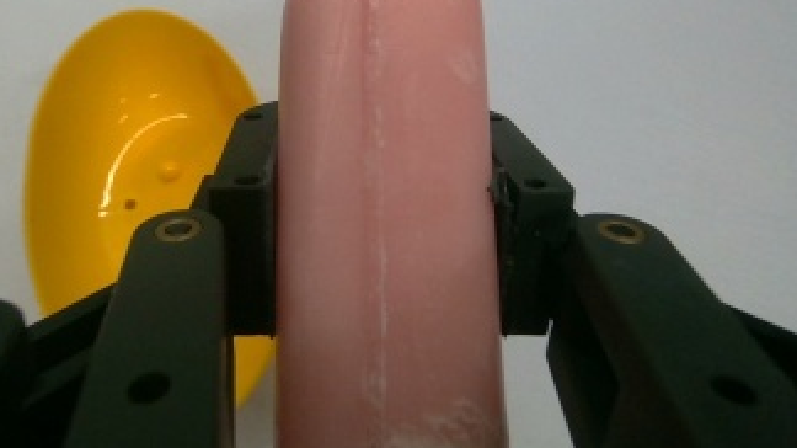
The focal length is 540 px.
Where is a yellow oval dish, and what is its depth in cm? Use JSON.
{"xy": [119, 171], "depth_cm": 18.2}
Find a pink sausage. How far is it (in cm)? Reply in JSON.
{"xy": [380, 171], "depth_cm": 7.9}
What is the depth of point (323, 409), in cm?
7.4
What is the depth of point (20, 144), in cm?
21.3
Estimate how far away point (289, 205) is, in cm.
8.3
